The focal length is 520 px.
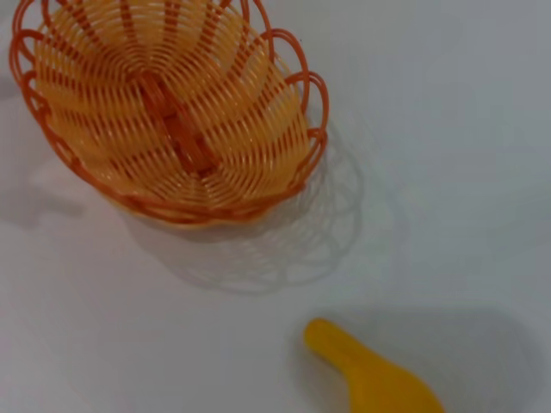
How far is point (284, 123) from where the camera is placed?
0.851ft

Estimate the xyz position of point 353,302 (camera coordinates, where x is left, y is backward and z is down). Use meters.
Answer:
(-0.033, -0.234, 0.043)

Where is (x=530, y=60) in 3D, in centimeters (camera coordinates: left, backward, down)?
(-15.7, -32.9, -9.2)

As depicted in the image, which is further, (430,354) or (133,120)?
(133,120)

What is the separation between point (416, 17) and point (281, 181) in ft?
0.589

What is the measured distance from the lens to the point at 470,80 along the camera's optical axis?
0.316 m

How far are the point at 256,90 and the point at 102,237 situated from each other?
0.109m

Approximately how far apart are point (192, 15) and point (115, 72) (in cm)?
5.5

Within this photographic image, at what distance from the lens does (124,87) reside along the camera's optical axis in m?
0.286

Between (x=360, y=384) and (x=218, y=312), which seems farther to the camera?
(x=218, y=312)

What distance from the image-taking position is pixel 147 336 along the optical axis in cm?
22.0

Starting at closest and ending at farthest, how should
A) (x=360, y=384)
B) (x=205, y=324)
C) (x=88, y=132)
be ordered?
(x=360, y=384) < (x=205, y=324) < (x=88, y=132)

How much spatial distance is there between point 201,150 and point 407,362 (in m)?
0.141

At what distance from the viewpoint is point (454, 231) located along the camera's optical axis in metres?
0.258

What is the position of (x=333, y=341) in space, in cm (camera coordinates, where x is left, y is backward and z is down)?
(-2.1, -20.6, 5.3)

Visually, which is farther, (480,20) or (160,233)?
(480,20)

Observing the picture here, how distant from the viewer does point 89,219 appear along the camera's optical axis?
0.816 feet

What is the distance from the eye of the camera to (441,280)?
243 mm

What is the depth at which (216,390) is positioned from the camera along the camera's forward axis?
21.0 centimetres

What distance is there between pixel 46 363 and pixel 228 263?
84 mm

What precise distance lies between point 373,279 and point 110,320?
0.117 m

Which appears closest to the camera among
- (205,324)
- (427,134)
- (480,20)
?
(205,324)

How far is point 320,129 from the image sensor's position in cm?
23.0
